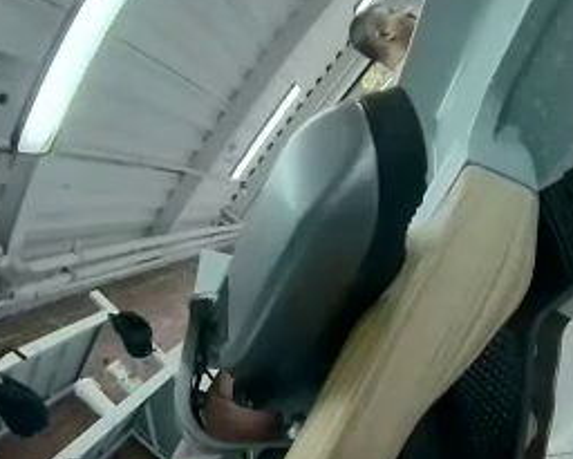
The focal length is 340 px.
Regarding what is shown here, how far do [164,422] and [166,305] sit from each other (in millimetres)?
1526

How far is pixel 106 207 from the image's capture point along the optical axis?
8.746ft

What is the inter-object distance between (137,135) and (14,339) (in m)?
1.666

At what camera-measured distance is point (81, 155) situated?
208.1 centimetres

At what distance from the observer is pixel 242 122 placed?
10.896 feet

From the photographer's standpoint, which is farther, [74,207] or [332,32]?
[332,32]

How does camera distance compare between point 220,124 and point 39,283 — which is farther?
point 220,124

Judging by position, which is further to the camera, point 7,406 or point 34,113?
point 34,113

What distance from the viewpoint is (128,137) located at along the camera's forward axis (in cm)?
237.4

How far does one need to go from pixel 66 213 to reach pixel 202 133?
150.2cm

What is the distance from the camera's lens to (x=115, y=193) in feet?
8.759

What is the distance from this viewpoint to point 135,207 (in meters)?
3.060

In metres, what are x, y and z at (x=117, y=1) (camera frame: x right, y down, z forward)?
(-0.670, -0.962, 1.213)

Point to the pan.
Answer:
(540,10)

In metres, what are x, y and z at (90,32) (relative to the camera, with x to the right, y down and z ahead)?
(-0.771, -0.826, 1.200)

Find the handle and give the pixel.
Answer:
[383,388]

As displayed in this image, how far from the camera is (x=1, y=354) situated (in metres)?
1.475

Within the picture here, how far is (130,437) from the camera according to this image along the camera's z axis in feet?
5.225

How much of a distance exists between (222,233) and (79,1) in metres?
3.665
